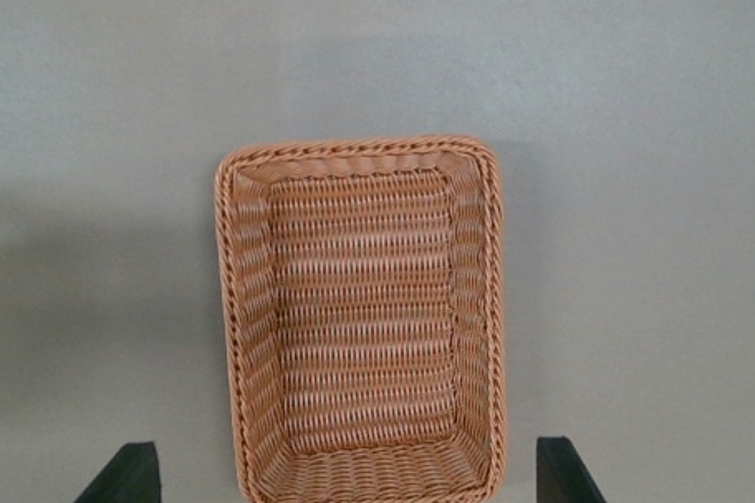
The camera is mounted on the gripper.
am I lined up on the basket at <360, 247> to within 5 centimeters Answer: Yes
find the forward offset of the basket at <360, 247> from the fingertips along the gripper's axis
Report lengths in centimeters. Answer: Approximately 44.9 centimeters
